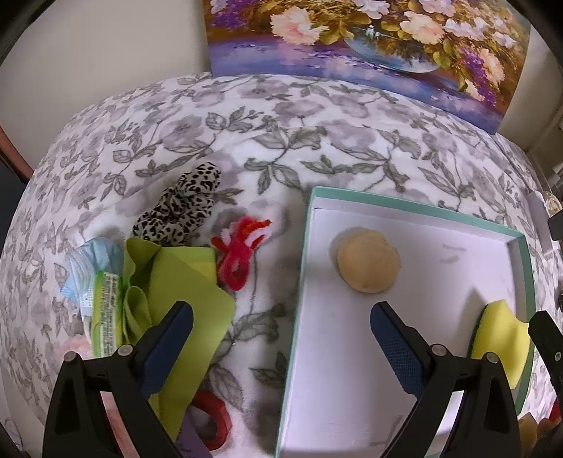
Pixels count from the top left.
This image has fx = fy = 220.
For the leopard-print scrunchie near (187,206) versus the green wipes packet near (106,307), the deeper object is the leopard-print scrunchie.
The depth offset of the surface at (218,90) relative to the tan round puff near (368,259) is 141mm.
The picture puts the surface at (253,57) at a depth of 295mm.
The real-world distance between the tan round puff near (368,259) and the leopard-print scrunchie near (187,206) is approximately 144mm.
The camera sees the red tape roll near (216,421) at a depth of 114mm.
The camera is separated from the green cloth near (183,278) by 141mm.
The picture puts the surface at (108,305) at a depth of 112mm.
